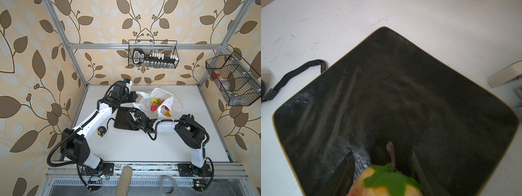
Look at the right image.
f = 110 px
sideways alignment to the dark square plate at [392, 93]: 0.6in right
fingertip-to-yellow-orange pear at [380, 186] distance: 0.9in
TCP to the dark square plate at [392, 93] along tool axis: 2.5in
Hand cam up/down from the gripper's centerline for the dark square plate at [392, 93]: up
